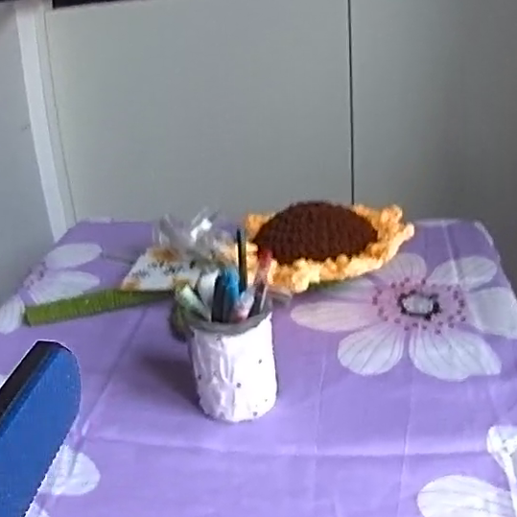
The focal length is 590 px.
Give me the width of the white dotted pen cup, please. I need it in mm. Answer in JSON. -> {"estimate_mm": 64}
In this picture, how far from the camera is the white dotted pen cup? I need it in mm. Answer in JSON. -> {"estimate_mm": 444}
